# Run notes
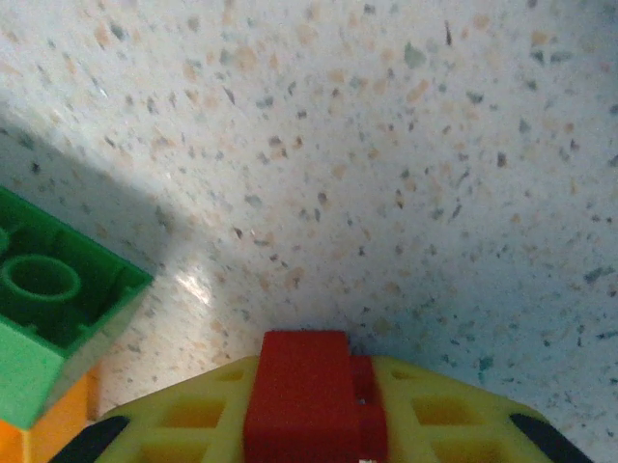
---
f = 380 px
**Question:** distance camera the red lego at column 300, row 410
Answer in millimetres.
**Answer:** 65 millimeters

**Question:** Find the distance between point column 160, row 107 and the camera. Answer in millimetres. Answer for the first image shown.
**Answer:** 77 millimeters

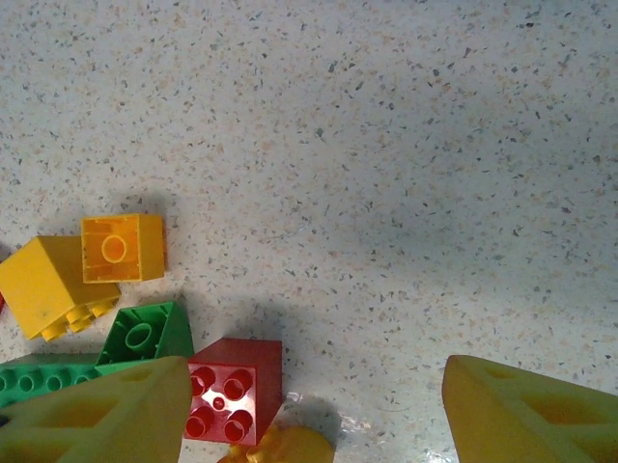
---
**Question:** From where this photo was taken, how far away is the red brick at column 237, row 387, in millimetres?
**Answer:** 149 millimeters

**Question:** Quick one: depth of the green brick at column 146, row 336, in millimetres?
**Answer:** 184 millimeters

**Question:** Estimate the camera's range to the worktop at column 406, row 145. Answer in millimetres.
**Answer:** 173 millimeters

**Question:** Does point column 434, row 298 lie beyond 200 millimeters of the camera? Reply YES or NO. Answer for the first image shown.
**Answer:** NO

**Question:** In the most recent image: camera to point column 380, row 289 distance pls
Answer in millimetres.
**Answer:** 175 millimeters

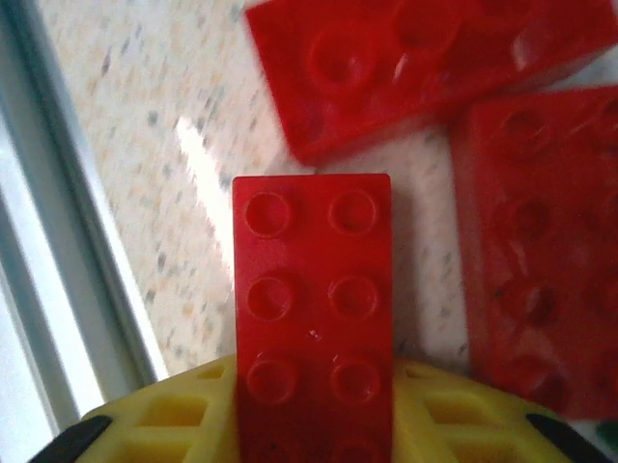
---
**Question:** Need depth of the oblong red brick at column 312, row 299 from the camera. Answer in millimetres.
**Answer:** 75 millimeters

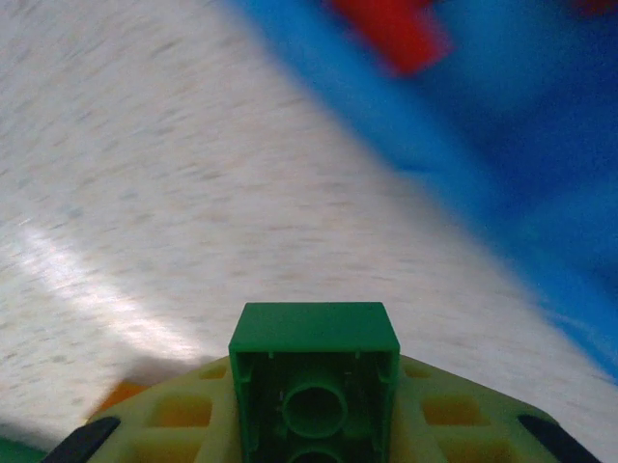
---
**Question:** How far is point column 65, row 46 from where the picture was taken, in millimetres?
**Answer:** 167 millimeters

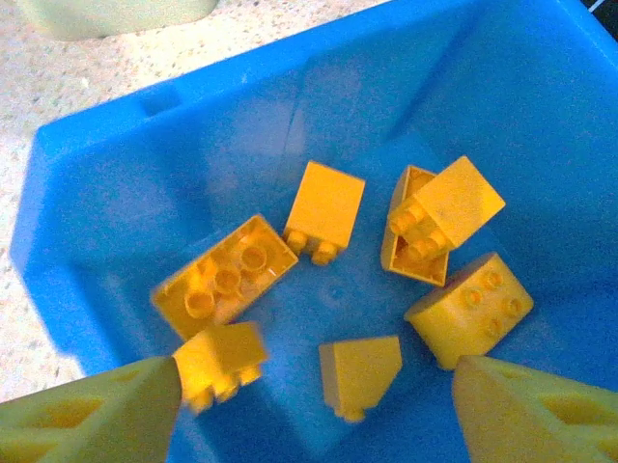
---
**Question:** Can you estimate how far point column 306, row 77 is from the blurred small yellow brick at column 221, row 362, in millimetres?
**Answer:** 108 millimeters

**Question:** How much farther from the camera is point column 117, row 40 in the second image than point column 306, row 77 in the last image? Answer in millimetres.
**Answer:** 73 millimeters

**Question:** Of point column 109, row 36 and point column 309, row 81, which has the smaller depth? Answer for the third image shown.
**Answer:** Point column 309, row 81

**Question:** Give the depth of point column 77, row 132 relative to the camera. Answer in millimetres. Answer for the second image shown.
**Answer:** 205 millimeters

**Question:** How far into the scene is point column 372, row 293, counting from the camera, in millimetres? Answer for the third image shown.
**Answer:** 73 millimeters

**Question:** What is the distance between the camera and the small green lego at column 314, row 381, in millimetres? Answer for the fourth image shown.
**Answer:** 72 millimeters

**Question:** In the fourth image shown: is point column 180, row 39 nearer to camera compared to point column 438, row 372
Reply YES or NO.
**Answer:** NO

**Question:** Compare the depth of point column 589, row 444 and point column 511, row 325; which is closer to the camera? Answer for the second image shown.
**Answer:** Point column 589, row 444

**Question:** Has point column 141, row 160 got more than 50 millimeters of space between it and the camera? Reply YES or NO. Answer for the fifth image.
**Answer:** YES

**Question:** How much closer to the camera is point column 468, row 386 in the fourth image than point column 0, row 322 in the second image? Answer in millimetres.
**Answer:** 141 millimeters

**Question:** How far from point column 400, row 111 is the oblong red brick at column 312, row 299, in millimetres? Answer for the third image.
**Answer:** 41 millimeters

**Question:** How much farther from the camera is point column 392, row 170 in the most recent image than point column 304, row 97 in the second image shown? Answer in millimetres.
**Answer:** 57 millimeters

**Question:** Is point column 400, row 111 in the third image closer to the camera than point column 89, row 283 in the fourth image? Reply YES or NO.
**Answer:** YES

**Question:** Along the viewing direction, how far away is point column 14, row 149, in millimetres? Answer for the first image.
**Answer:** 82 millimeters

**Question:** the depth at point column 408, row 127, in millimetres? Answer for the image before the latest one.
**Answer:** 176 millimeters

